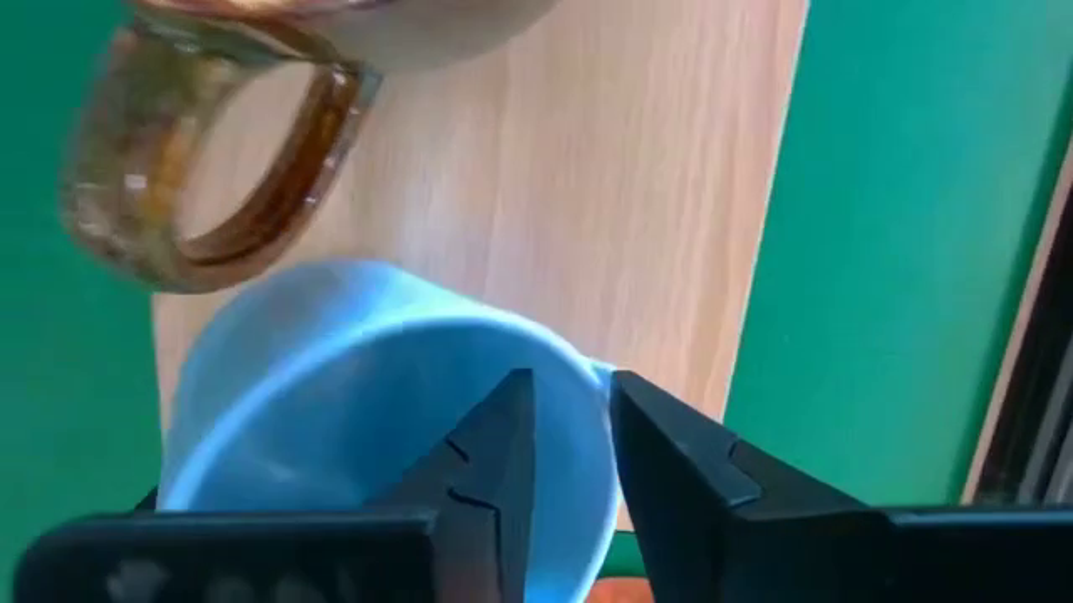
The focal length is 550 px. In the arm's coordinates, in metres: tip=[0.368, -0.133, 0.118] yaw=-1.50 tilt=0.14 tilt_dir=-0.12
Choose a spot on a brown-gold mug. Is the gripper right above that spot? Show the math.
Brown-gold mug: pixel (195, 47)
Spot straight below the gripper: (562, 306)
Gap right in the picture ≈ -0.055 m
Gap up in the picture ≈ 0.058 m
Picture right, in the arm's axes = (cos(yaw), sin(yaw)) = (cos(-1.50), sin(-1.50)) = (0.071, -0.997)
Picture up, in the arm's axes = (-sin(yaw), cos(yaw)) = (0.997, 0.071)
Move = gap right · picture right + gap up · picture up = -0.055 · (0.071, -0.997) + 0.058 · (0.997, 0.071) = (0.054, 0.059) m
Goal = tip + move = (0.368, -0.133) + (0.054, 0.059) = (0.422, -0.074) m
Length of the move = √(0.054² + 0.059²) = 0.080 m
Lined up (within 0.02 m)? 0.080 ≥ 0.02, so no
